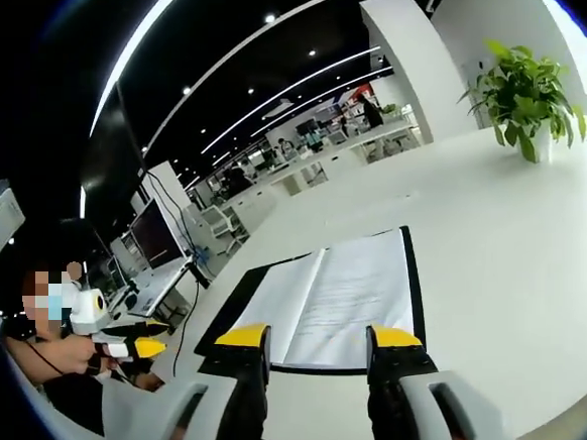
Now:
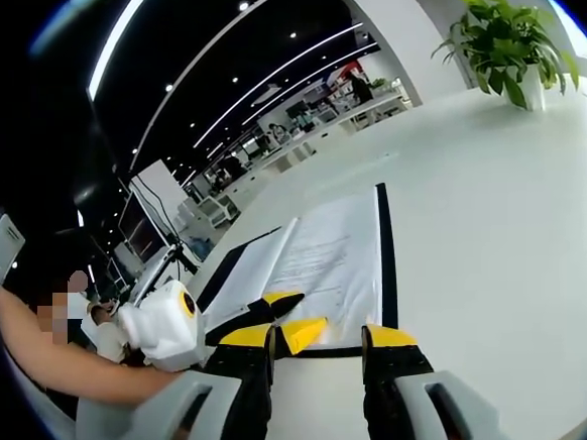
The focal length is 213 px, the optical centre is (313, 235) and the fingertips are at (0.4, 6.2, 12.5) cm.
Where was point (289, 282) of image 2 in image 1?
[327, 310]
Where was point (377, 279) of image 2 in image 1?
[408, 314]
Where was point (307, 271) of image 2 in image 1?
[343, 302]
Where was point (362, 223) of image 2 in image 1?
[391, 263]
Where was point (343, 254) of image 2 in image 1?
[377, 290]
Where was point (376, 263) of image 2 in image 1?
[407, 301]
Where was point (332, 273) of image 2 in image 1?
[369, 306]
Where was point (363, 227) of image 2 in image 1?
[393, 267]
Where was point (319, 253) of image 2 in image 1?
[354, 286]
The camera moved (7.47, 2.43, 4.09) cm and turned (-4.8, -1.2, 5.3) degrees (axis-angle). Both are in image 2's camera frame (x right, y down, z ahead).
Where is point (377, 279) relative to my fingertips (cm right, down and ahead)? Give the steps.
Same point in image 1: (408, 314)
Lens distortion: too large to triangulate
Depth by eye ≈ 21.3 cm
Right of the camera ≈ 6.8 cm
Down from the camera ≈ 4.5 cm
From the fingertips = (right, down, depth) − fingertips = (6.8, 4.5, 21.3) − (0.4, 6.2, 12.5) = (6.4, -1.7, 8.8) cm
Between the fingers? no
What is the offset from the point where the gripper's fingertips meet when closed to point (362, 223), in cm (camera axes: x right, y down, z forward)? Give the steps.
Same point in image 1: (391, 263)
Lens distortion: too large to triangulate
Depth by eye ≈ 31.1 cm
Right of the camera ≈ 7.4 cm
Down from the camera ≈ -1.8 cm
From the fingertips = (right, down, depth) − fingertips = (7.4, -1.8, 31.1) − (0.4, 6.2, 12.5) = (7.0, -8.0, 18.6) cm
Between the fingers? no
